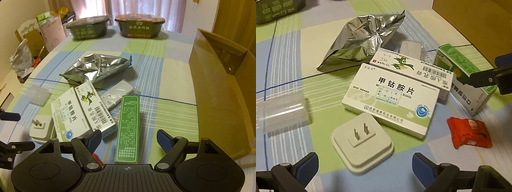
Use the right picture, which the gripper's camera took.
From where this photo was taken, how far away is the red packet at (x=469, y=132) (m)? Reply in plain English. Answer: The z-distance from the camera to the red packet at (x=469, y=132) is 0.227 meters.
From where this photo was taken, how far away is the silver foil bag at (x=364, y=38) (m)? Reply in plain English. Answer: The z-distance from the camera to the silver foil bag at (x=364, y=38) is 0.294 meters.
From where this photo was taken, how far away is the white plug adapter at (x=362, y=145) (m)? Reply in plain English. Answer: The z-distance from the camera to the white plug adapter at (x=362, y=145) is 0.207 meters.
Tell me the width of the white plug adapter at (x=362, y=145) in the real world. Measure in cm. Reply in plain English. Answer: The physical width of the white plug adapter at (x=362, y=145) comes out to 6.2 centimeters.
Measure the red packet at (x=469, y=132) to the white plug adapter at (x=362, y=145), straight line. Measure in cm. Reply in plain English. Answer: distance from the red packet at (x=469, y=132) to the white plug adapter at (x=362, y=145) is roughly 14.9 centimeters
